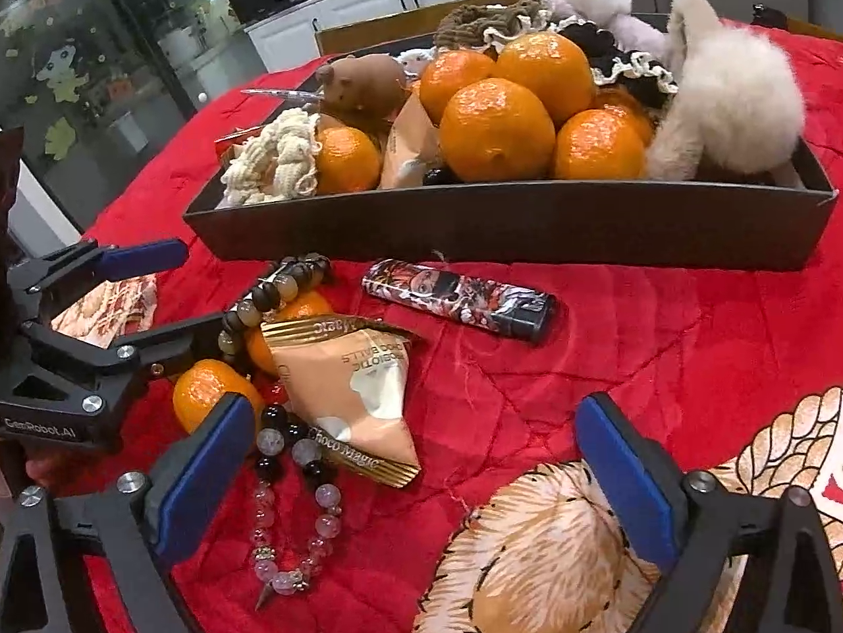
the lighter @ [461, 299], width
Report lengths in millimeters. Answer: 18 mm.
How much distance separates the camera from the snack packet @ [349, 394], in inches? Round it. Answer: 4 in.
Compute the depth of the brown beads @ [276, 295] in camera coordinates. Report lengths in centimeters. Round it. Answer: 14 cm.
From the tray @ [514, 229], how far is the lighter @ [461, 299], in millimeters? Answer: 32 mm.
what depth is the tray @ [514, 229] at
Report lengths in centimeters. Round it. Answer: 14 cm.
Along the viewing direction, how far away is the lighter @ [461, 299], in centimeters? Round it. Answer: 14 cm.
